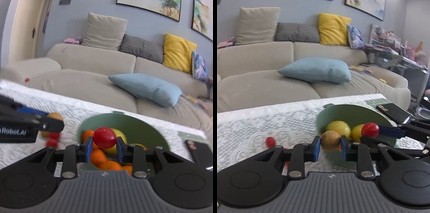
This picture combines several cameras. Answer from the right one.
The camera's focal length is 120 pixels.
From the camera's point of view, is the green bowl @ x=357, y=111 or the blue cushion @ x=315, y=70 farther away?
[1] the blue cushion [2] the green bowl
1
Which one is farther, camera-wise: the dark phone @ x=393, y=111 or the tomato @ x=370, y=129?
[1] the tomato [2] the dark phone
2
The green bowl @ x=357, y=111 to the surface at x=376, y=24, how far?
[1] 344.8 cm [2] 57.1 cm [3] 104.0 cm [4] 189.4 cm
4
Find which of the small tan round fruit @ x=330, y=142 and the surface at x=372, y=90 lies farther from the camera.
[1] the surface at x=372, y=90 [2] the small tan round fruit @ x=330, y=142
1
distance from the tomato @ x=370, y=129 to the dark phone @ x=393, y=111?
[1] 24.1 cm [2] 40.5 cm
2
